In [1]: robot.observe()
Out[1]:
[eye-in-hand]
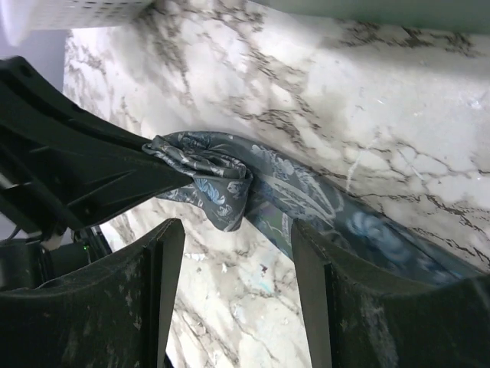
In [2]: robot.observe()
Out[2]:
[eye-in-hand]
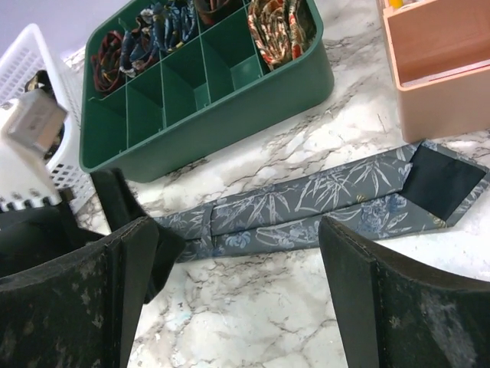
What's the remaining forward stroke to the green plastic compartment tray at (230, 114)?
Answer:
approx. 162 mm
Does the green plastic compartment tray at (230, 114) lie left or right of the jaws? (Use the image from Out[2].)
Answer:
left
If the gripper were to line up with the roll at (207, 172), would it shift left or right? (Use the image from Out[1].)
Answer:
left
